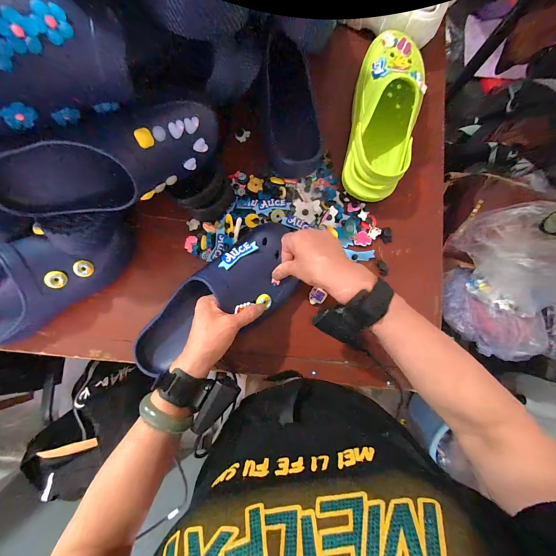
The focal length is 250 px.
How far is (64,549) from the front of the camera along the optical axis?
0.780 ft

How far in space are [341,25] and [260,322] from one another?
58.3 centimetres

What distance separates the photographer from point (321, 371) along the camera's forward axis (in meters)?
0.406

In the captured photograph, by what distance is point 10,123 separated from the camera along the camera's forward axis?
8.74 inches

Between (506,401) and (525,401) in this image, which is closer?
(506,401)

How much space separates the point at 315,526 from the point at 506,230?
80.7cm

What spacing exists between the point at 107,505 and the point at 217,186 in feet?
1.333

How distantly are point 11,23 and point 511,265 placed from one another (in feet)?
3.133

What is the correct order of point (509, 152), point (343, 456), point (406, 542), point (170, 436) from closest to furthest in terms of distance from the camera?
point (406, 542) → point (343, 456) → point (170, 436) → point (509, 152)

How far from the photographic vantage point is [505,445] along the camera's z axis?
0.705 feet

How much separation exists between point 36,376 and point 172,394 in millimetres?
1097

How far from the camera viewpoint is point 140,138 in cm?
27.5

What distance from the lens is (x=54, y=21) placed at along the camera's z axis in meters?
0.191

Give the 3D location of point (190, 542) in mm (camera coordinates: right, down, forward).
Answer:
(-59, 176, 169)

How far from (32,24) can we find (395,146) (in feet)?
1.503

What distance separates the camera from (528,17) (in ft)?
2.488

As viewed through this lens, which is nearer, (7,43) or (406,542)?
(406,542)

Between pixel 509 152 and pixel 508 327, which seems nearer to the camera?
pixel 508 327

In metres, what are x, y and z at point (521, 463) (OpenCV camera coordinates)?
(0.197, 0.150, 0.206)

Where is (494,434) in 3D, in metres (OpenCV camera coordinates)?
(0.188, 0.135, 0.220)

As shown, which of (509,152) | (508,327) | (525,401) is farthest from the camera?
(525,401)

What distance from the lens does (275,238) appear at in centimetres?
38.4

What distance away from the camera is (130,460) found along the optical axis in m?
0.278
